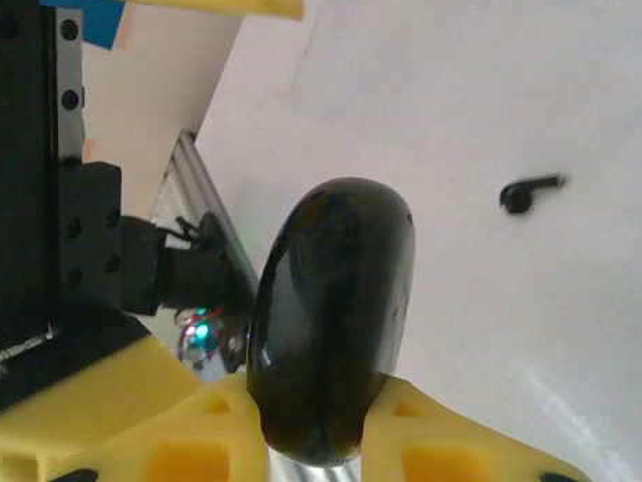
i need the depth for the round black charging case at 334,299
~7 cm

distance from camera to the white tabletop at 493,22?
~32 cm

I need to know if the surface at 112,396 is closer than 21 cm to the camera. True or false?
true

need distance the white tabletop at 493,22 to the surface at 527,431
~23 cm

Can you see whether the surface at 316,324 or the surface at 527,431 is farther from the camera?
the surface at 527,431

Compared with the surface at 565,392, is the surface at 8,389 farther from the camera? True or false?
false

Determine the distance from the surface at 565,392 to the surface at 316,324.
~21 cm

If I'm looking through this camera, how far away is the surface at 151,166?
~80 cm

